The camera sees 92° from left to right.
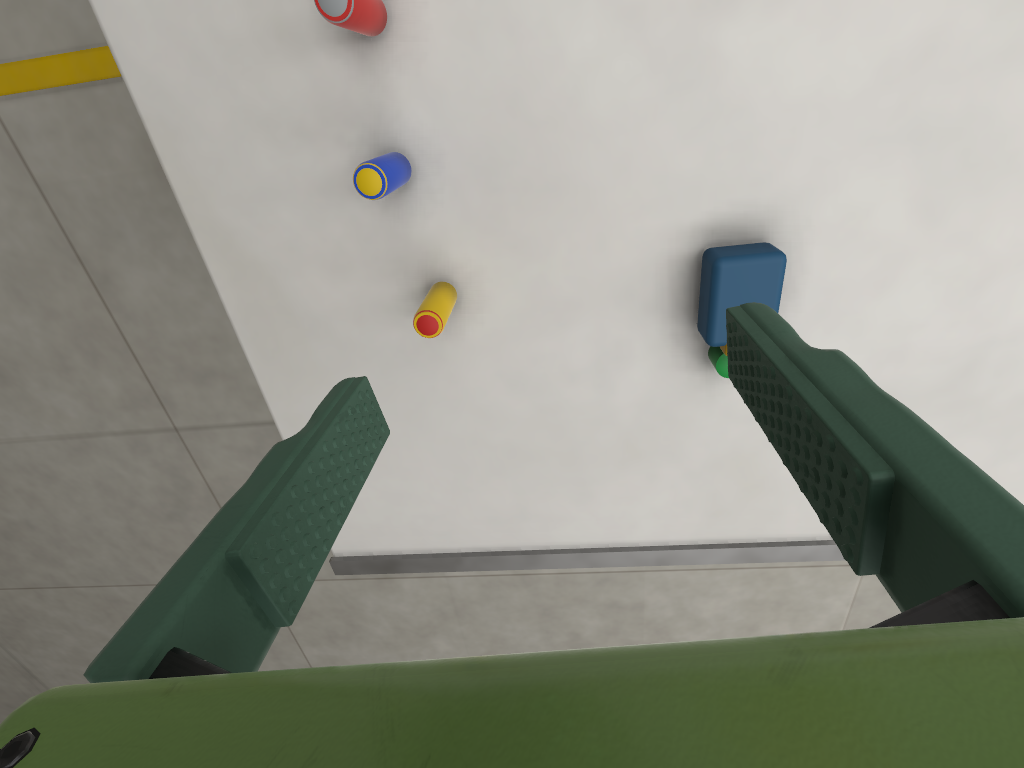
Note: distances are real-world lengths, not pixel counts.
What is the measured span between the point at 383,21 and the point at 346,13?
0.223 ft

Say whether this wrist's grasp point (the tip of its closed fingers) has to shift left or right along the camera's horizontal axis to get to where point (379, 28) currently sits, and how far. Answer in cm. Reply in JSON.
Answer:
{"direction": "left", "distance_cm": 11.1}

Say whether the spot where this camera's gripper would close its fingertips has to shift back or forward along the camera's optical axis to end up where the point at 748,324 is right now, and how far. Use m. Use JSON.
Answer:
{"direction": "back", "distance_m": 0.026}

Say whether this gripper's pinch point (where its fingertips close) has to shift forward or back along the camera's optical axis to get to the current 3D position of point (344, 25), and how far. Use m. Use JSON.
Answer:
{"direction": "forward", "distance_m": 0.183}

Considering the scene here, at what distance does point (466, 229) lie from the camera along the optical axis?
18.09 inches

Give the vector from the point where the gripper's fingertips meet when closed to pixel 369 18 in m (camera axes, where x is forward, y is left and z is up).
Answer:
(0.203, 0.110, 0.258)

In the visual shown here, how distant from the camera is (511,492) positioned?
623 millimetres

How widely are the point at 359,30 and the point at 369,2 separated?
0.02m

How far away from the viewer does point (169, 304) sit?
1.45 meters

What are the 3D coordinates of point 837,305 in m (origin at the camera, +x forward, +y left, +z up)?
(0.474, -0.315, 0.076)

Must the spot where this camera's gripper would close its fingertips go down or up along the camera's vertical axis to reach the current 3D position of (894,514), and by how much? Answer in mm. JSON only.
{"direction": "down", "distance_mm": 21}

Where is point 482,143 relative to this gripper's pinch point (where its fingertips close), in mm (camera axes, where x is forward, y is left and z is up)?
(276, 34, 205)

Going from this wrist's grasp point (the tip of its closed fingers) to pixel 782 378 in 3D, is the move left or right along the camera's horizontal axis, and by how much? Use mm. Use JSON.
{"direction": "right", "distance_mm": 46}

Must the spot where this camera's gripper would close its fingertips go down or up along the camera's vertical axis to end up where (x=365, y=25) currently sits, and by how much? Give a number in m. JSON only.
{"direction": "up", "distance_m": 0.255}

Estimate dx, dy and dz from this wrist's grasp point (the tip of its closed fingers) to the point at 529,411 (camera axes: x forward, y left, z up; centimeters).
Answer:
(41.3, -1.1, -3.4)

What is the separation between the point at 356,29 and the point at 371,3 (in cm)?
2.0

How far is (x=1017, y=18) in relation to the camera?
35.8 cm

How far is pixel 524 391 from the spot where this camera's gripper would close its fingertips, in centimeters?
40.0

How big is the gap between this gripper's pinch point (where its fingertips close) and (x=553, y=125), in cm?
34.2

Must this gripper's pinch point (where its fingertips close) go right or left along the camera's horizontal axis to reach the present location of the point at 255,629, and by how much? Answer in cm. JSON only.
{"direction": "left", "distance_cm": 5.9}
